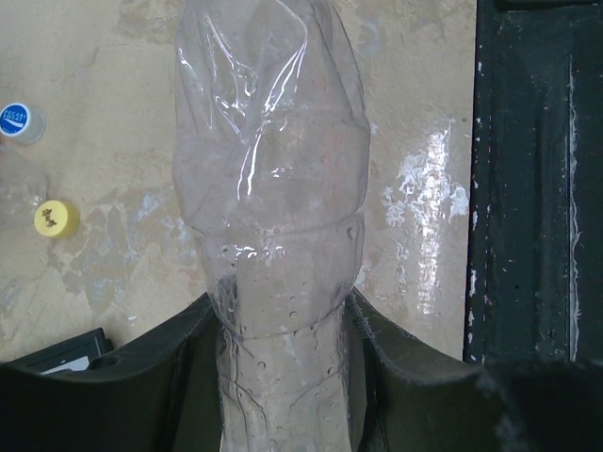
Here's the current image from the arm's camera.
(1) If this photo were turned upside down, which would then appear lower in it: the yellow cap at <57, 217> or the white cap at <22, 121>?
Solution: The white cap.
(2) With y measured upward from the image's bottom edge, is the y of the yellow cap at <57, 217> greater than the y of the white cap at <22, 121>?
Solution: No.
(3) If you cut the picture in two and binned the half without the white cap at <22, 121>, which half, left or right, did you bin?
Solution: Right.
